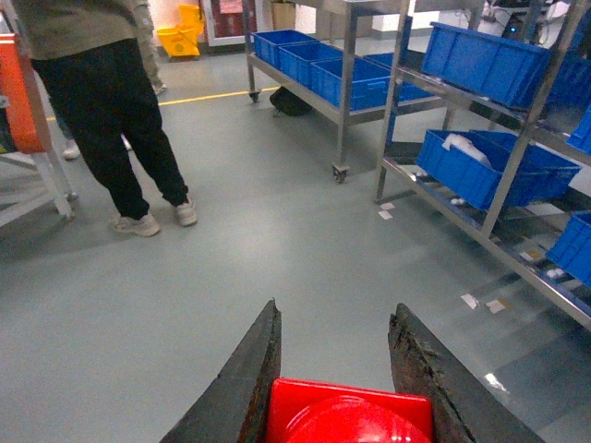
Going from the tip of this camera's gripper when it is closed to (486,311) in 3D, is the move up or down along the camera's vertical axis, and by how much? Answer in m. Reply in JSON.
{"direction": "down", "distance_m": 0.283}

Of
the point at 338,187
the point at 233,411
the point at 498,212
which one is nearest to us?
the point at 233,411

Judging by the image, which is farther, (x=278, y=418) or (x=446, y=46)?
(x=446, y=46)

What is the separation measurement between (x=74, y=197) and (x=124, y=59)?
0.950 metres

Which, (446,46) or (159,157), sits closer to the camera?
(446,46)

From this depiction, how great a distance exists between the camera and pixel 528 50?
3.520 ft

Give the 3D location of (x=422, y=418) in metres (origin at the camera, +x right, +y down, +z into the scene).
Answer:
(0.025, 0.038, 0.075)

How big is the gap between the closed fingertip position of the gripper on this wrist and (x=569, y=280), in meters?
1.479

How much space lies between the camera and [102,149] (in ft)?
4.608

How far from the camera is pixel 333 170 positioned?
2.087m

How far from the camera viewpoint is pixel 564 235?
117.2 cm

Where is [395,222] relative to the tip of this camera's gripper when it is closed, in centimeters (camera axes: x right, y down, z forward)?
(45.2, -5.9, 169.8)

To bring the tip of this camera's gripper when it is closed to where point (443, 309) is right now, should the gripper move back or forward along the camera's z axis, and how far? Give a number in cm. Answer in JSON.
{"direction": "forward", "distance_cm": 128.6}

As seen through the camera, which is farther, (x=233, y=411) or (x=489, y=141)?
(x=489, y=141)

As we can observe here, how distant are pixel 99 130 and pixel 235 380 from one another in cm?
153.6

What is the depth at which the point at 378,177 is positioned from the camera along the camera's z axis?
1.845m

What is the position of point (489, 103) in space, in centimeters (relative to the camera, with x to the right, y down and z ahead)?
(60.5, -40.6, 117.6)

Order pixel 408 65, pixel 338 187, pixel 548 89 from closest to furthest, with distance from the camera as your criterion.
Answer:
pixel 548 89, pixel 408 65, pixel 338 187

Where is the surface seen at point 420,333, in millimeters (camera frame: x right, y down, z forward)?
(27, 23, 83)

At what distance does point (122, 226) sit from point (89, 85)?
66.6 cm

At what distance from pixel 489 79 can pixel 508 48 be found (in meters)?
0.102

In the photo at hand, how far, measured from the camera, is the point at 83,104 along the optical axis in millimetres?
1282

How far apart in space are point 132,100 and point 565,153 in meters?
1.444

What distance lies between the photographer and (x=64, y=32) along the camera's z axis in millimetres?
1146

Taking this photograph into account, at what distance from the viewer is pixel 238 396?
0.217 ft

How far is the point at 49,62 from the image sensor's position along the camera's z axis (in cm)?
117.6
